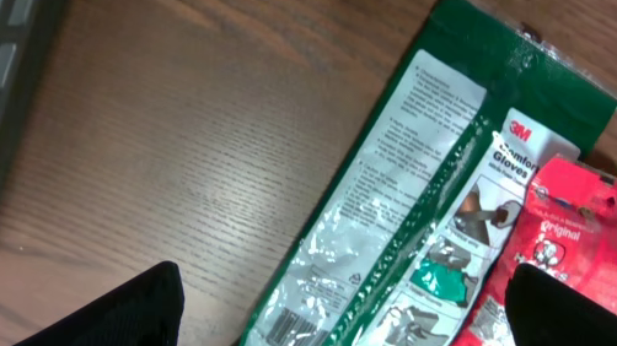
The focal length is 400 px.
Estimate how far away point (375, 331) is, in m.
0.276
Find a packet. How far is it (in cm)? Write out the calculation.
Pixel: (488, 107)
Opposite edges: (338, 172), (486, 269)
Size in pixels = √((486 - 338)² + (269 - 172)²) = 177 px
Actual size ≈ 11.9 cm
Depth = focal length · actual size / size in pixels = 400 · 11.9 / 177 = 26.9 cm
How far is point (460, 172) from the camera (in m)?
0.255
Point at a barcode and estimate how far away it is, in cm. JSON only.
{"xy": [296, 338], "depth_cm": 27.9}
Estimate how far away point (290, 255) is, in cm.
27.8
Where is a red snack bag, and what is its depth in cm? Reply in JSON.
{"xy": [597, 231], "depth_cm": 25.0}
